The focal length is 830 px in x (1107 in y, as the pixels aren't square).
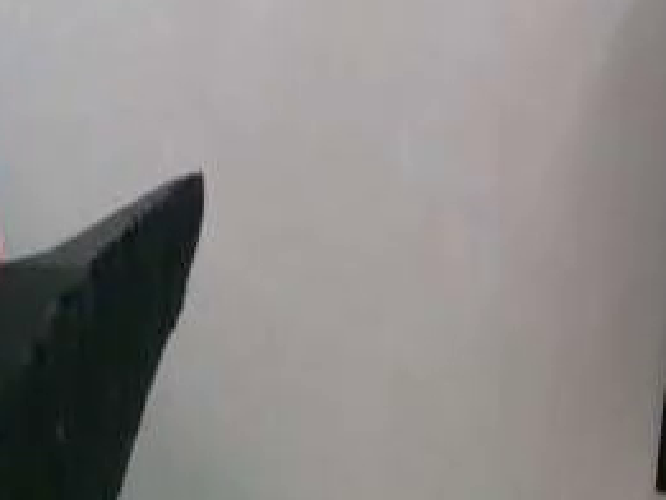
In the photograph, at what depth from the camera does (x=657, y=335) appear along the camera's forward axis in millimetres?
484

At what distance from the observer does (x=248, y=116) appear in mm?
516

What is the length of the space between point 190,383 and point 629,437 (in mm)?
284

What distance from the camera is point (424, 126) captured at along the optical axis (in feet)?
1.614

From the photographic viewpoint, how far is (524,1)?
0.464 meters

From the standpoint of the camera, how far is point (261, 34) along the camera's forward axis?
50.4cm

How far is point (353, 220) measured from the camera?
0.514 m

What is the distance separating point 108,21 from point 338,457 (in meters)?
0.250

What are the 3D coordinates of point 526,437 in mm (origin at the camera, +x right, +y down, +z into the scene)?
(126, 90, 515)

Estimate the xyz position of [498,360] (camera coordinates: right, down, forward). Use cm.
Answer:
(10.6, 5.3, 51.0)

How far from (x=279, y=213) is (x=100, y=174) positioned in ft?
0.380

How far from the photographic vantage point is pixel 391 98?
0.493m

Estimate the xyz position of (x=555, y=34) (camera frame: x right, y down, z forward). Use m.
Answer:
(0.131, -0.094, 0.464)

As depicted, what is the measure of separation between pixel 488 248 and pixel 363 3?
0.438 ft

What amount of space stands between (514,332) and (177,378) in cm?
22.1

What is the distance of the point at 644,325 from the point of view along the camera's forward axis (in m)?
0.485

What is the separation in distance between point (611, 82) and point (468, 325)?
141mm

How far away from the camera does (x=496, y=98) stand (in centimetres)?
47.9
